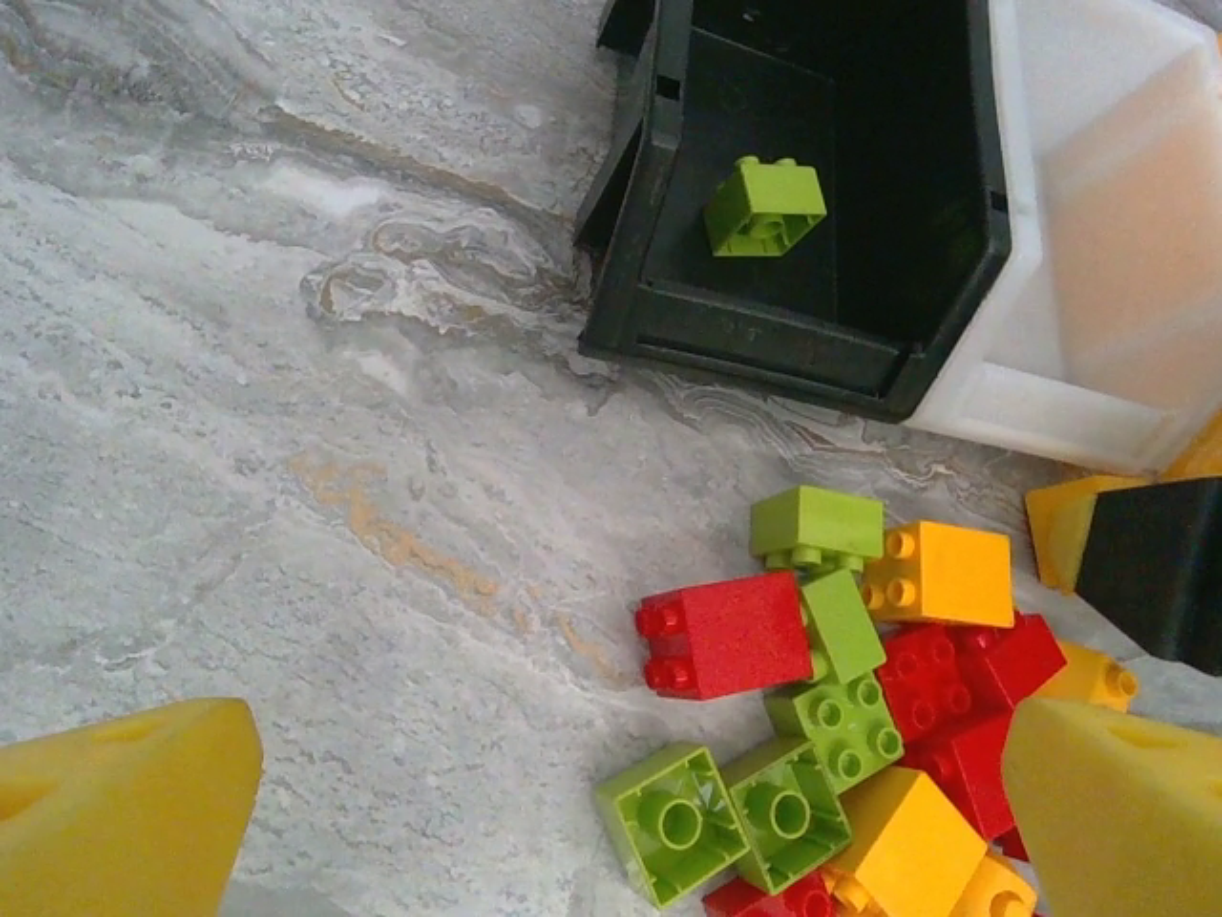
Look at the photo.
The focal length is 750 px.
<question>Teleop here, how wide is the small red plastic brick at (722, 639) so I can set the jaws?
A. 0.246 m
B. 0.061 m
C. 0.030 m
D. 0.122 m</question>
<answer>C</answer>
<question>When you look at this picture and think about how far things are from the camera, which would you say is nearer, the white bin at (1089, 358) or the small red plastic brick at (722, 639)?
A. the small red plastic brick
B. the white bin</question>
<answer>A</answer>
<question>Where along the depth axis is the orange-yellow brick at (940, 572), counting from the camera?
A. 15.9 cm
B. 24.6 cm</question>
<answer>B</answer>
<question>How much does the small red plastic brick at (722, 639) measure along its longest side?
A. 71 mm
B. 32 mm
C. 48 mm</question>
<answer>C</answer>
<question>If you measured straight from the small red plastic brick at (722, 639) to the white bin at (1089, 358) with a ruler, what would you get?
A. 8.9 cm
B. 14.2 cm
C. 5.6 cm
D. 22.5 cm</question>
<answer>D</answer>
